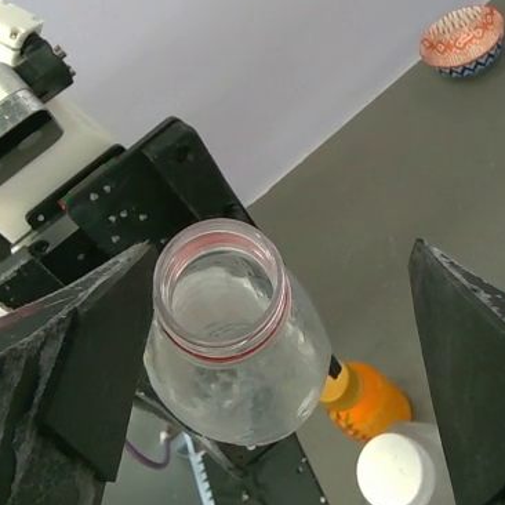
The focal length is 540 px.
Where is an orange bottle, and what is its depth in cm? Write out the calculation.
Location: (374, 402)
Opposite edges: (342, 431), (387, 378)
Size in the image = √((387 - 342)² + (431 - 378)²) = 70 px
Physical size ≈ 6.1 cm
Depth = focal length · physical size / size in the image = 540 · 6.1 / 70 = 47.1 cm
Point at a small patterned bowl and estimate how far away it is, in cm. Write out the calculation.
Location: (462, 39)
Opposite edges: (420, 41), (502, 41)
Size in the image = 502 - 420 = 82 px
Physical size ≈ 11.4 cm
Depth = focal length · physical size / size in the image = 540 · 11.4 / 82 = 75.1 cm
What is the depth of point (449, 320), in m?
0.115
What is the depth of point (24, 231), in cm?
21.9
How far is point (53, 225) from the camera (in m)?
0.215
